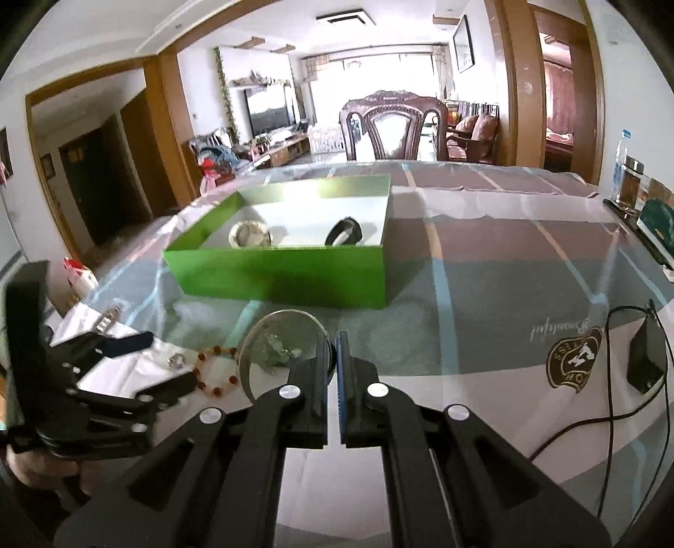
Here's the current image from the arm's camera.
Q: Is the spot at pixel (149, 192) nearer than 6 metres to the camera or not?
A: Yes.
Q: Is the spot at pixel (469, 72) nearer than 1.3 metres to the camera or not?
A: No.
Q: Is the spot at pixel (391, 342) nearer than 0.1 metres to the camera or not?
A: No.
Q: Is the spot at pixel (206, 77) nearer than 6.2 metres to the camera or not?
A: Yes.
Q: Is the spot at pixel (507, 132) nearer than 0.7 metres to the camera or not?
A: No.
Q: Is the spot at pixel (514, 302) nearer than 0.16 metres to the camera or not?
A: No.
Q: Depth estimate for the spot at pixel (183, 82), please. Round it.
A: 2.3 metres.
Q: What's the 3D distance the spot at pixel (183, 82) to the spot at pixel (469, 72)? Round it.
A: 4.1 metres.
